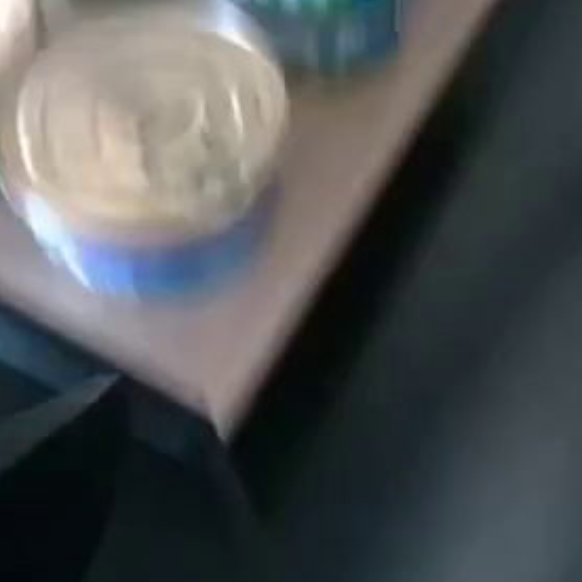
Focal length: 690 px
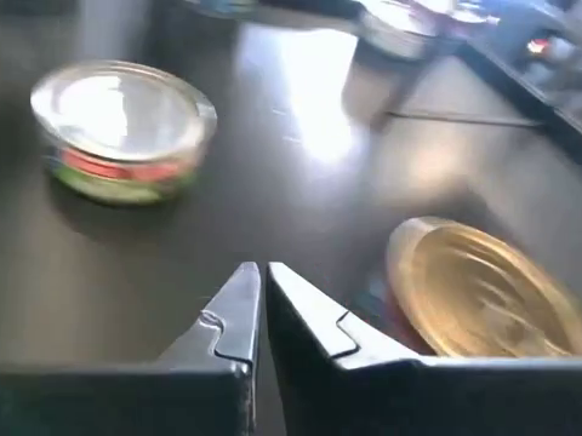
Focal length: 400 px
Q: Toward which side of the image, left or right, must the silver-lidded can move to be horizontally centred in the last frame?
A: right
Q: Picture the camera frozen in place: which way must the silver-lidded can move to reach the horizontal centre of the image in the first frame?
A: right
